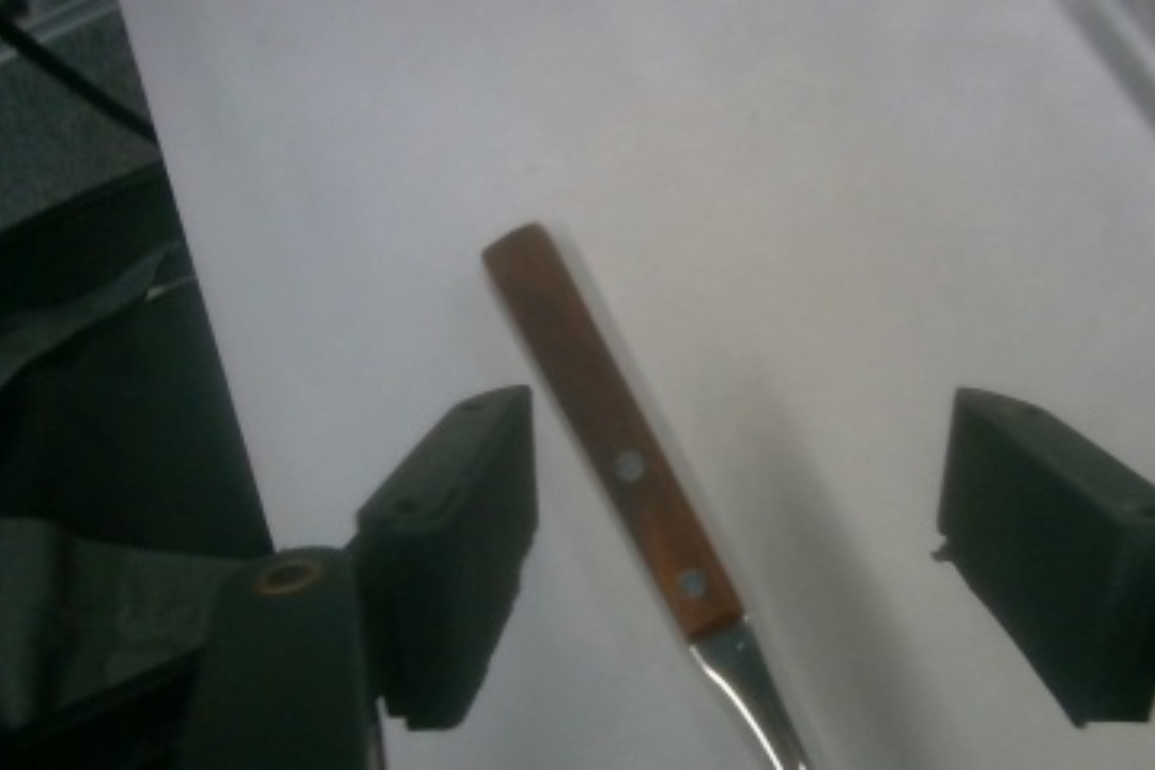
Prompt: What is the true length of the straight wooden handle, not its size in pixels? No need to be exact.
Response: It's about 95 mm long.

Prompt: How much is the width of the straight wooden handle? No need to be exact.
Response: Probably around 14 mm.

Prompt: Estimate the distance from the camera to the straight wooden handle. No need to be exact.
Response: About 156 mm.

